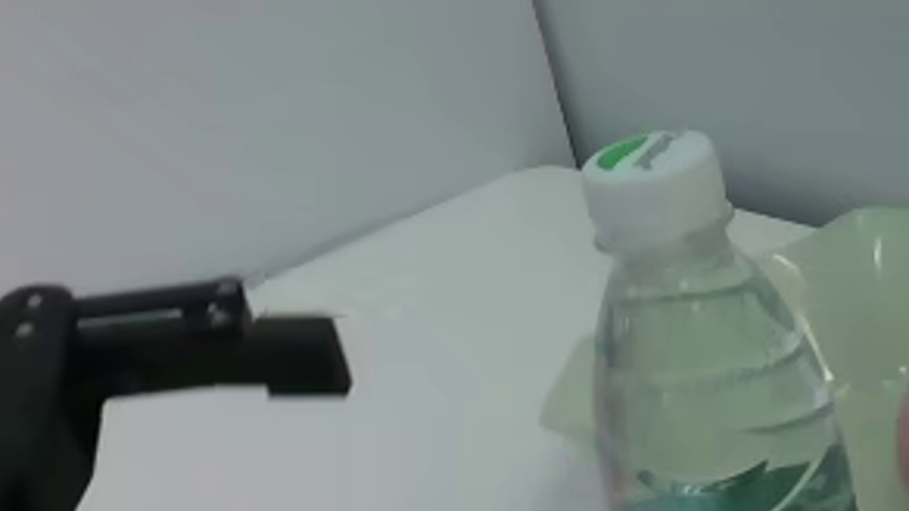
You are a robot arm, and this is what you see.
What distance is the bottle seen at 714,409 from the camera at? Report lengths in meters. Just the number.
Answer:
0.435
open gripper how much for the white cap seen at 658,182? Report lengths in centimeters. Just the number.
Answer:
3.0
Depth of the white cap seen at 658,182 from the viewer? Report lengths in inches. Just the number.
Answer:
16.4
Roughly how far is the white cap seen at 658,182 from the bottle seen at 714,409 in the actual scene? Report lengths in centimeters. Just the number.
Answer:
5.7
